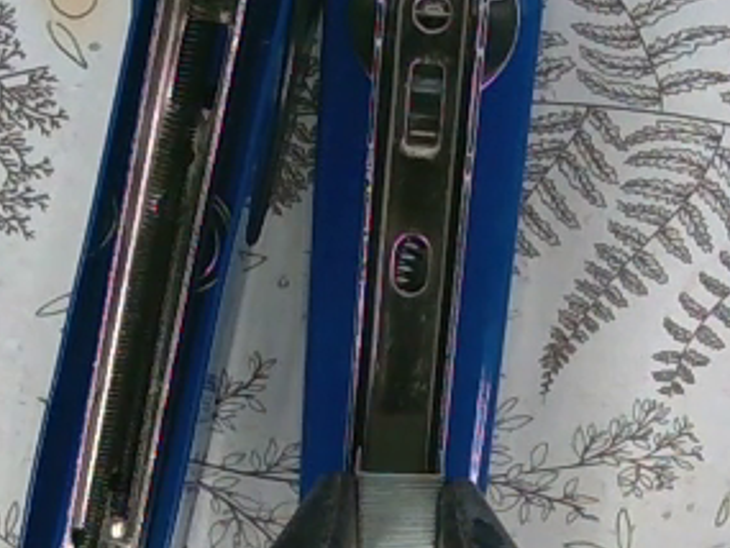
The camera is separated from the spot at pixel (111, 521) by 16 centimetres.
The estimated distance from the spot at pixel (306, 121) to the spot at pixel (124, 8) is 4 centimetres.
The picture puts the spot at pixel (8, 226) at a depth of 18 centimetres.
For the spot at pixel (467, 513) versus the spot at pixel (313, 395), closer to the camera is the spot at pixel (467, 513).
